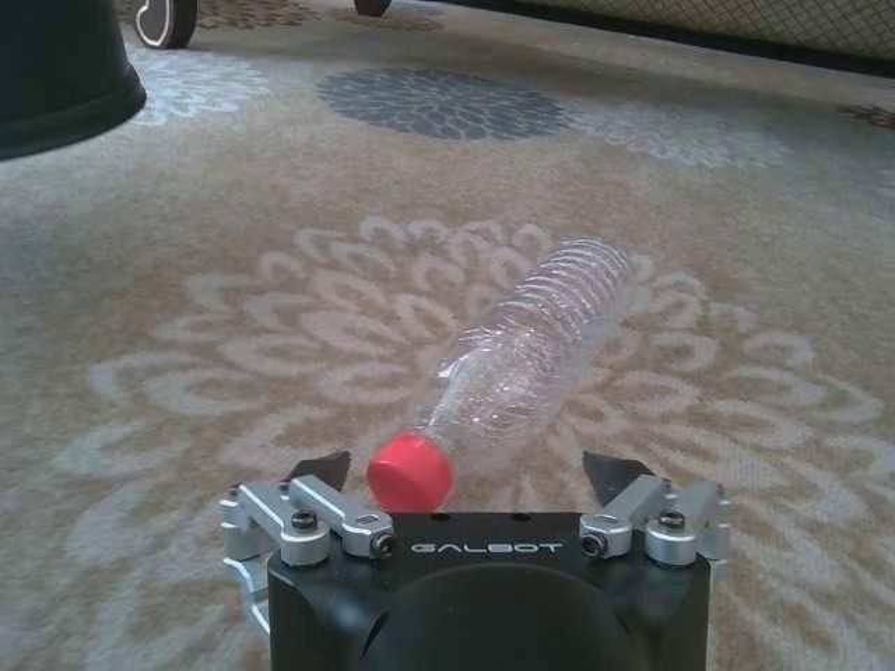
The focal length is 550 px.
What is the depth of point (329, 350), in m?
0.325
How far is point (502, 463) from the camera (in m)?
0.271
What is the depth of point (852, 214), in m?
0.594
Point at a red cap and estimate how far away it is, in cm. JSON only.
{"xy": [409, 474], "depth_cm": 20.8}
